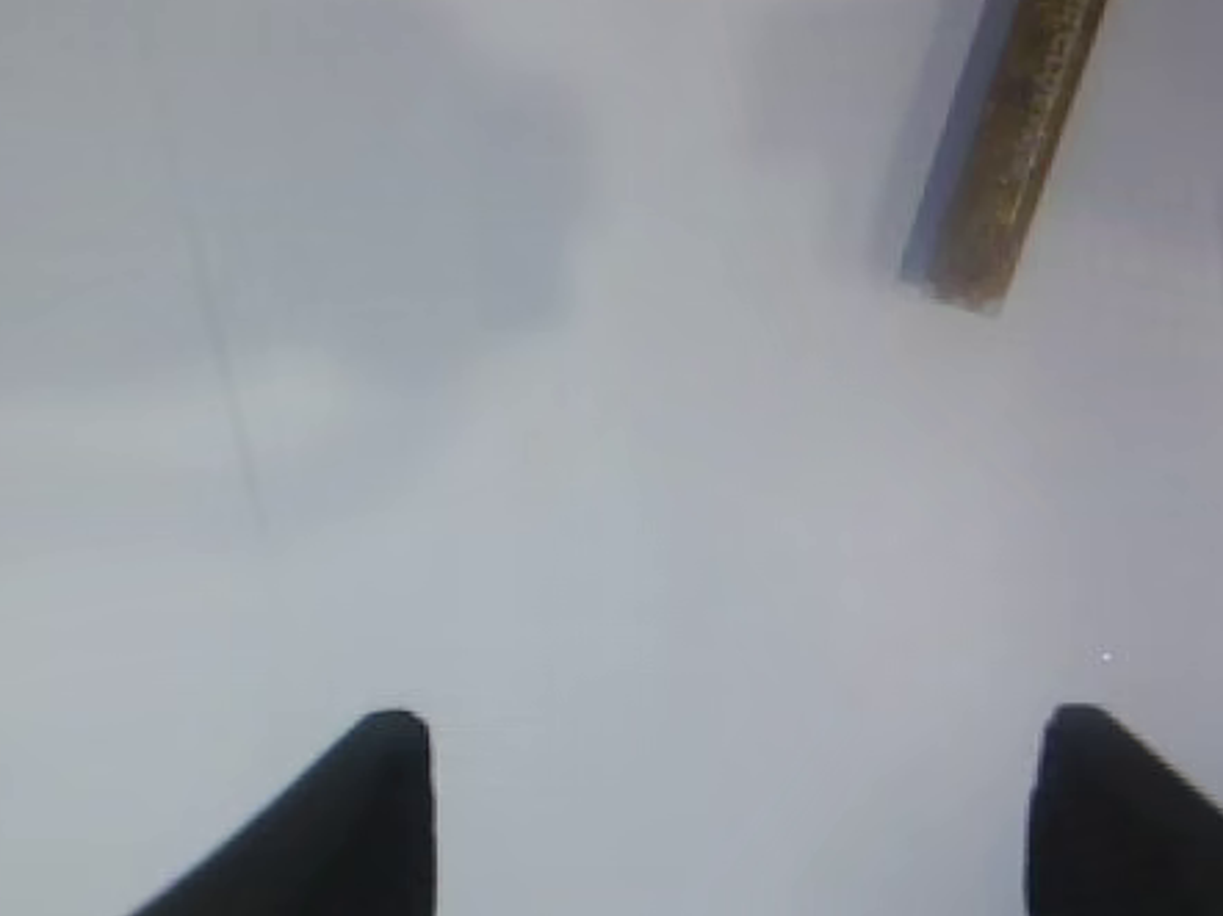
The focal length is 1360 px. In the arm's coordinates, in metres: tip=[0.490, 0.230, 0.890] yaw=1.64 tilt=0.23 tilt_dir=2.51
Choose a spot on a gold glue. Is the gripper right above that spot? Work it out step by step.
Gold glue: at (1041, 59)
Where the gripper would land: (624, 496)
Error right in the image ≈ 0.067 m
Error up in the image ≈ 0.073 m
Image right, in the arm's axes = (cos(yaw), sin(yaw)) = (cos(1.64), sin(1.64)) = (-0.069, 0.998)
Image up, in the arm's axes = (-sin(yaw), cos(yaw)) = (-0.998, -0.069)
Move = error right · image right + error up · image up = 0.067 · (-0.069, 0.998) + 0.073 · (-0.998, -0.069) = (-0.077, 0.062) m
Target = tip + move = (0.490, 0.230) + (-0.077, 0.062) = (0.413, 0.292) m
Distance to move = √((-0.077)² + 0.062²) = 0.099 m
Lined up (within 0.02 m)? 0.099 ≥ 0.02, so no
